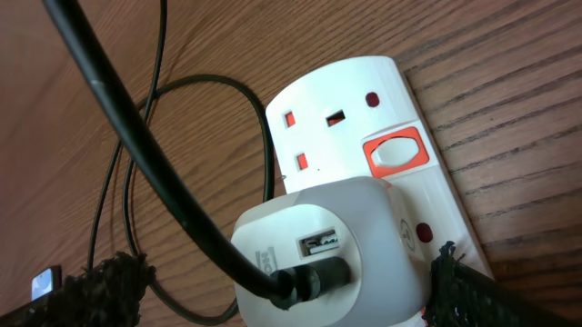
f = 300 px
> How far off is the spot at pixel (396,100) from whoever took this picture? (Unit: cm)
around 12 centimeters
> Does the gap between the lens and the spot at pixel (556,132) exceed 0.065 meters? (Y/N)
Y
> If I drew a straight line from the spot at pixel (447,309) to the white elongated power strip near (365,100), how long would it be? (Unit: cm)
around 8 centimeters
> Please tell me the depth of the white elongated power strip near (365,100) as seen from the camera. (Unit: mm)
around 122 millimeters
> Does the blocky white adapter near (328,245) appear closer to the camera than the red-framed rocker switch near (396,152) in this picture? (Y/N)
Y
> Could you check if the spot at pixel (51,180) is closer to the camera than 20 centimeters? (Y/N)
N
